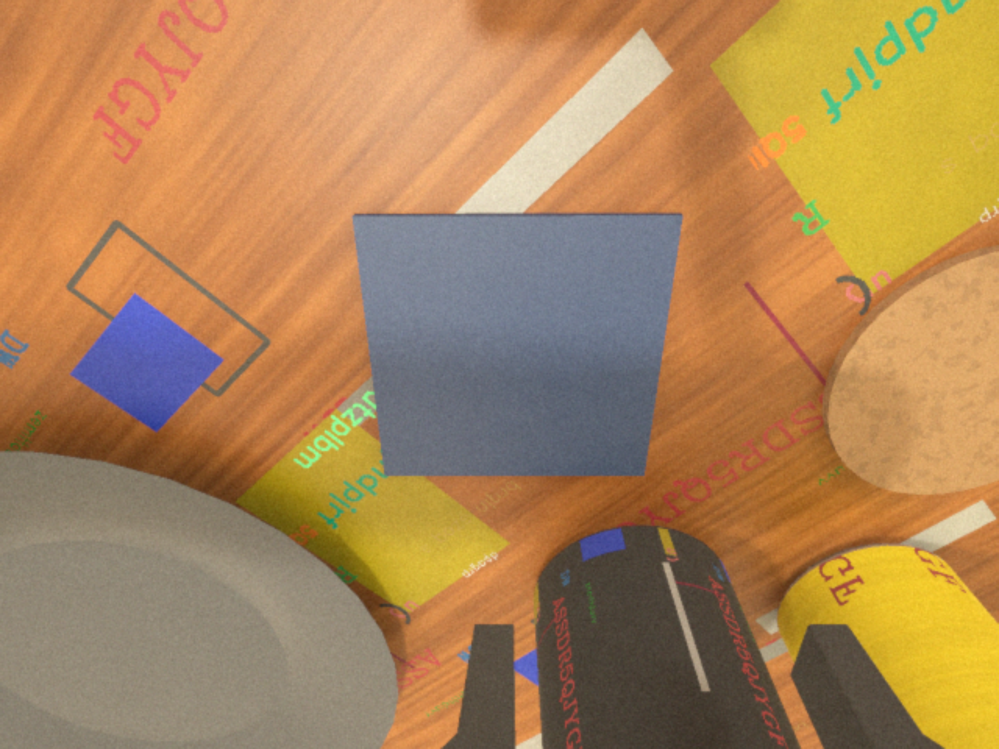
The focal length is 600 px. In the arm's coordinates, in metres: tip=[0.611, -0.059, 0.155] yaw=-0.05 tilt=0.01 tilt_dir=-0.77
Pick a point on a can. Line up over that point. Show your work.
Can: at (650, 649)
Going straight down, the gripper lands at: (601, 436)
Gap right in the picture ~ 0.009 m
Gap up in the picture ~ -0.039 m
Picture right, in the arm's axes = (cos(yaw), sin(yaw)) = (cos(-0.05), sin(-0.05)) = (0.999, -0.050)
Picture up, in the arm's axes = (-sin(yaw), cos(yaw)) = (0.050, 0.999)
Move = gap right * picture right + gap up * picture up = 0.009 * (0.999, -0.050) + (-0.039) * (0.050, 0.999) = (0.007, -0.039) m
Goal = tip + move = (0.611, -0.059) + (0.007, -0.039) = (0.618, -0.098) m
Length of the move = sqrt(0.007**2 + (-0.039)**2) = 0.040 m
Lined up to begin with (within 0.02 m)? 0.040 >= 0.02, so no
